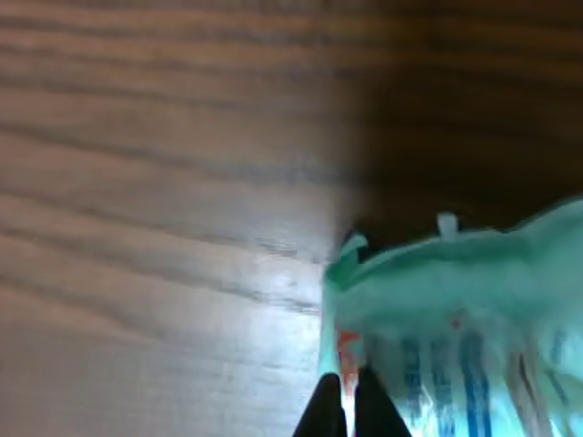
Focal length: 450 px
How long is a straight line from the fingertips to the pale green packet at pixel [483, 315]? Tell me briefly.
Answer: Looks like 43 millimetres.
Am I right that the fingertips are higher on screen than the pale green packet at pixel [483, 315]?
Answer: No.
